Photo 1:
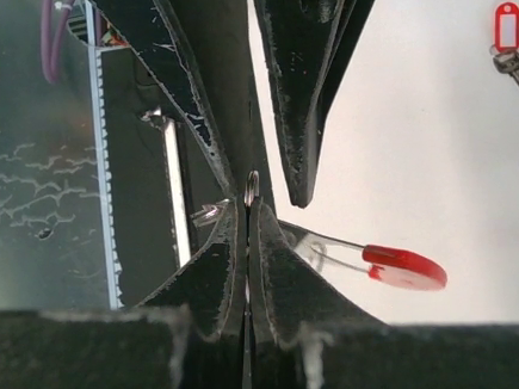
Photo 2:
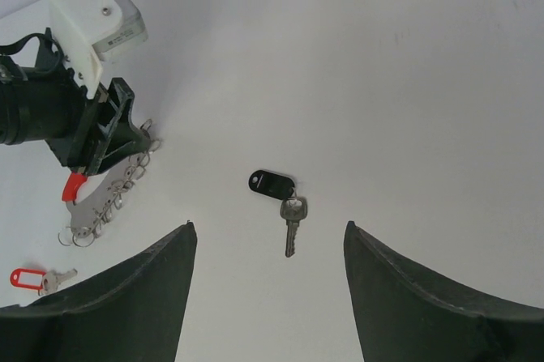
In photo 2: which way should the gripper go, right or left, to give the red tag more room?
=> Right.
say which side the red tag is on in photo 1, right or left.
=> Right.
